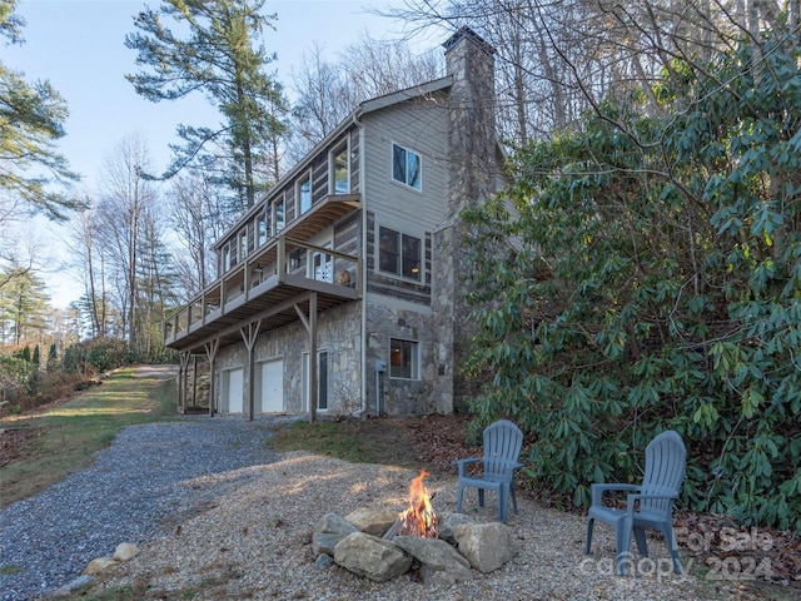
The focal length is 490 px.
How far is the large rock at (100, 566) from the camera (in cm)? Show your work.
Opposite edges: (82, 574), (115, 560)
True size ≈ 29.2 cm
Size in pixels = sqrt((115 - 82)^2 + (574 - 560)^2) = 36 px
Distance from the camera = focal length * true size / size in pixels = 490 * 29.2 / 36 = 397.4 cm
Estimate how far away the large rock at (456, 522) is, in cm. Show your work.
Opposite edges: (439, 522), (475, 522)
True size ≈ 30.2 cm
Size in pixels = 475 - 439 = 36 px
Distance from the camera = focal length * true size / size in pixels = 490 * 30.2 / 36 = 411.1 cm
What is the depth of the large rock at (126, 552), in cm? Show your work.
Opposite edges: (114, 552), (139, 552)
True size ≈ 22.1 cm
Size in pixels = 139 - 114 = 25 px
Distance from the camera = focal length * true size / size in pixels = 490 * 22.1 / 25 = 433.2 cm
